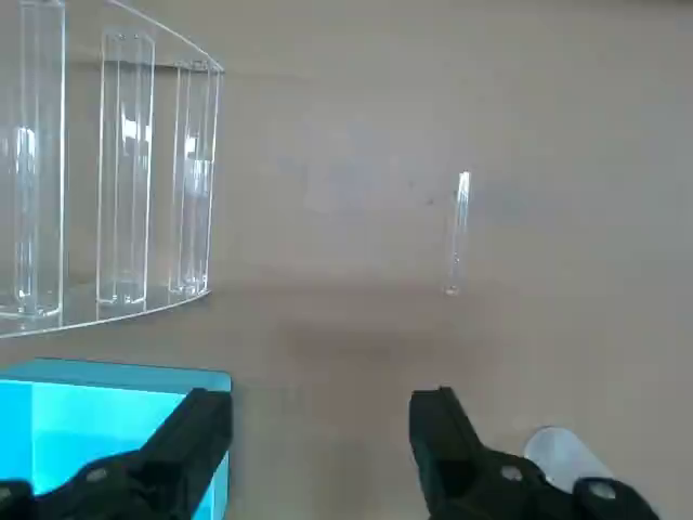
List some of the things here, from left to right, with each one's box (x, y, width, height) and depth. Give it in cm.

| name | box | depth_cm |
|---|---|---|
| clear acrylic rack | [0, 0, 223, 337] | 57.9 |
| blue box | [0, 359, 232, 161] | 63.9 |
| white plastic cylinder | [524, 427, 90, 66] | 59.6 |

